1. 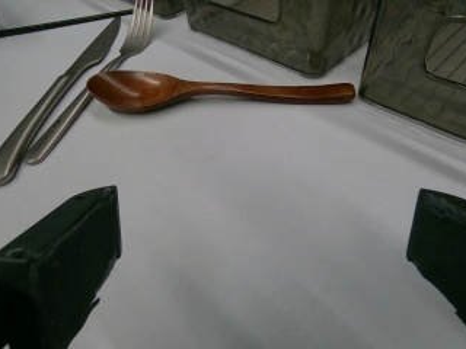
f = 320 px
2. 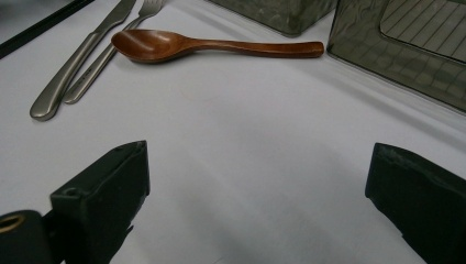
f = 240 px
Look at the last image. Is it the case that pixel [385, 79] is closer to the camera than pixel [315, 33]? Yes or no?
Yes
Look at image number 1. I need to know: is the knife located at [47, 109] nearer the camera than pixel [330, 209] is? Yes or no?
No
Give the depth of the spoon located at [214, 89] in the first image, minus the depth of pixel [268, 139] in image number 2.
6.0 centimetres
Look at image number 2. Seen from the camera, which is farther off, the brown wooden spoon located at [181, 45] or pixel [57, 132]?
The brown wooden spoon located at [181, 45]
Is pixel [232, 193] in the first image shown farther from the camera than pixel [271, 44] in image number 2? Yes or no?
No
